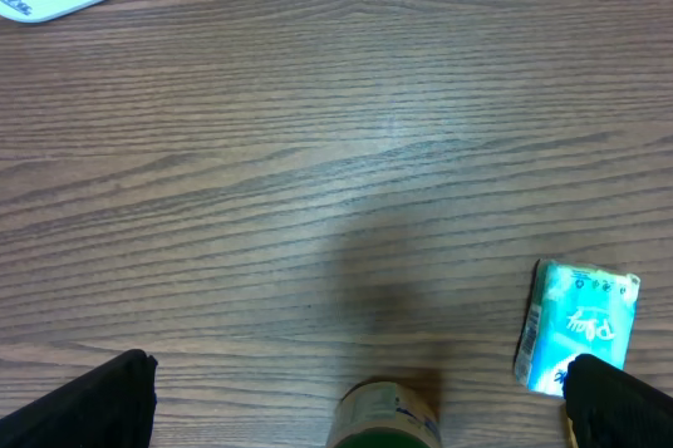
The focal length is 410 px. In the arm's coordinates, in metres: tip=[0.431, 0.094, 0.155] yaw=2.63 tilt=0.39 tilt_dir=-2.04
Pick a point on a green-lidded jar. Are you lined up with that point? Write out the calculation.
Green-lidded jar: at (387, 424)
Going straight down, the gripper lands at: (377, 269)
Error right in the image ≈ 0.005 m
Error up in the image ≈ -0.065 m
Image right, in the arm's axes = (cos(yaw), sin(yaw)) = (cos(2.63), sin(2.63)) = (-0.872, 0.490)
Image up, in the arm's axes = (-sin(yaw), cos(yaw)) = (-0.490, -0.872)
Move = error right × image right + error up × image up = 0.005 × (-0.872, 0.490) + (-0.065) × (-0.490, -0.872) = (0.027, 0.059) m
Goal = tip + move = (0.431, 0.094) + (0.027, 0.059) = (0.458, 0.153) m
Length of the move = √(0.027² + 0.059²) = 0.065 m
Lined up (within 0.02 m)? 0.065 ≥ 0.02, so no
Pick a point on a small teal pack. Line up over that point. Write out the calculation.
Small teal pack: at (576, 326)
Going straight down, the gripper lands at: (377, 269)
Error right in the image ≈ 0.110 m
Error up in the image ≈ -0.026 m
Image right, in the arm's axes = (cos(yaw), sin(yaw)) = (cos(2.63), sin(2.63)) = (-0.872, 0.490)
Image up, in the arm's axes = (-sin(yaw), cos(yaw)) = (-0.490, -0.872)
Move = error right × image right + error up × image up = 0.110 × (-0.872, 0.490) + (-0.026) × (-0.490, -0.872) = (-0.083, 0.077) m
Goal = tip + move = (0.431, 0.094) + (-0.083, 0.077) = (0.348, 0.171) m
Length of the move = √((-0.083)² + 0.077²) = 0.113 m
Lined up before moving (within 0.02 m)? 0.113 ≥ 0.02, so no
